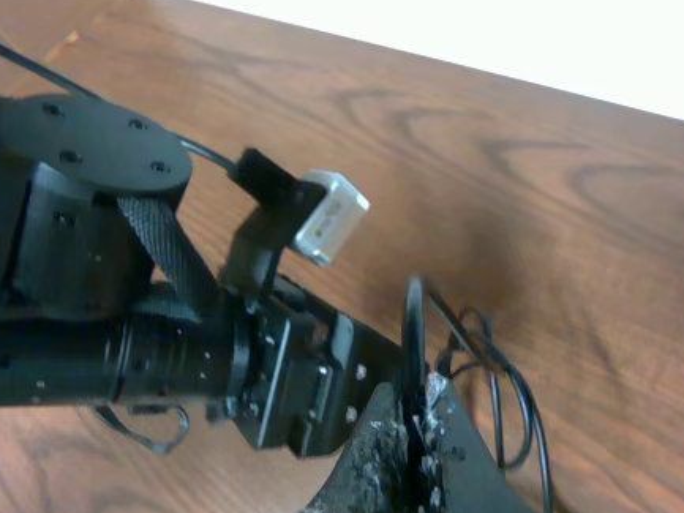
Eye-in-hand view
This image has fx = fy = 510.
### The point at (427,22) nearer to the lens than the point at (168,111)?
yes

### Which is the more distant of the point at (594,409) and the point at (120,273)?
point at (594,409)

### What's the as-the-crow-flies distance from the point at (168,111) to the point at (120,273), in cm?
57.0

### The point at (87,109) and the point at (646,131): which is further from the camera?
point at (646,131)

